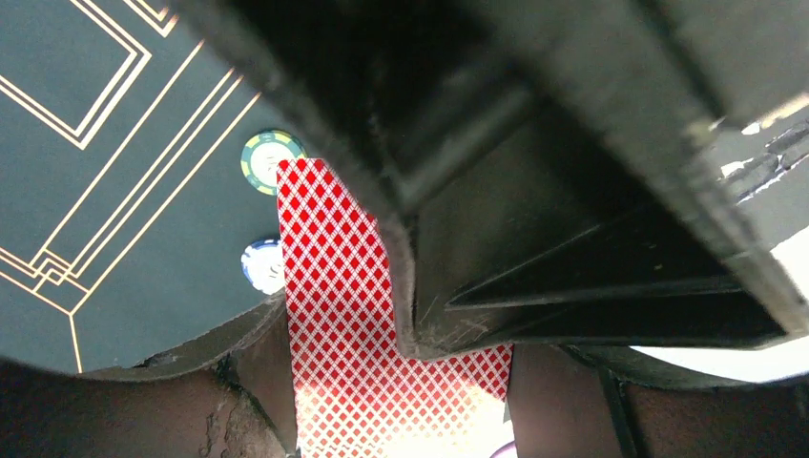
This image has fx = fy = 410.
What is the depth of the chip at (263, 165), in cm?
26.5
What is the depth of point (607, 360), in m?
0.077
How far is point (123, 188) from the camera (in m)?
0.266
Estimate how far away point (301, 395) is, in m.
0.112
